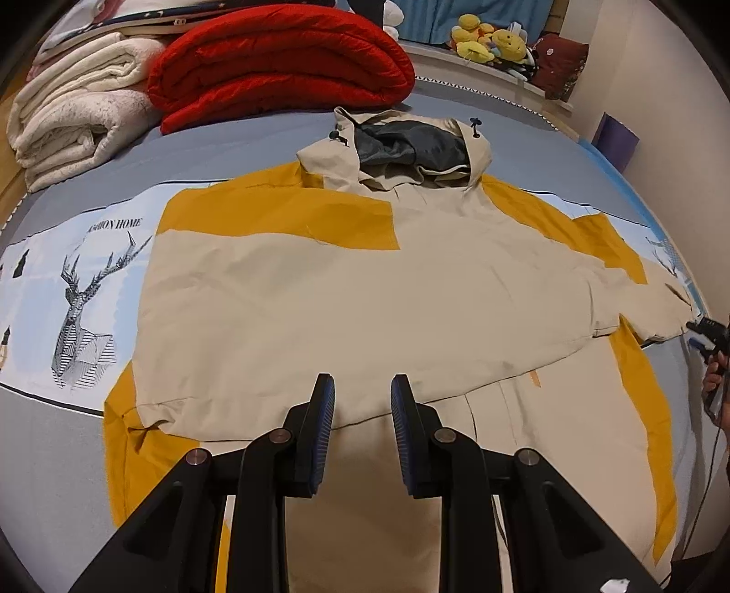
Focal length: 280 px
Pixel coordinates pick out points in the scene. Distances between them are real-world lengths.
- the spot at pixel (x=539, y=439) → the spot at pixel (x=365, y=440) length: 14.5 centimeters
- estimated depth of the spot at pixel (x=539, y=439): 17.9 centimeters
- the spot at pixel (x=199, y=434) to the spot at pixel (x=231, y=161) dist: 38.4 centimeters
